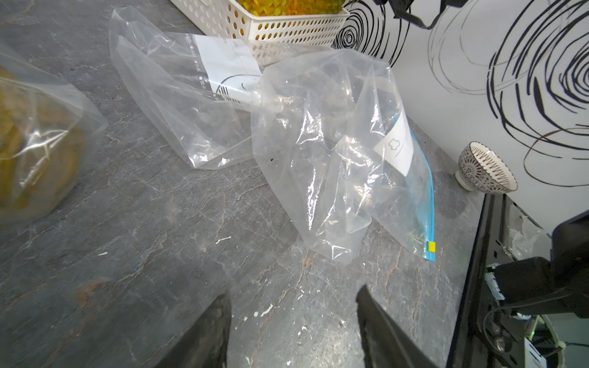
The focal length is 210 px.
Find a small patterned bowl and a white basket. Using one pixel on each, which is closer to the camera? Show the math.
Small patterned bowl: pixel (483, 173), depth ≈ 38.4 cm
White basket: pixel (221, 18), depth ≈ 31.8 cm
Depths: 31.8 < 38.4
Answer: white basket
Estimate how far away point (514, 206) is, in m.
0.475
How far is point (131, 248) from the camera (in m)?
0.172
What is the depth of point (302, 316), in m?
0.195
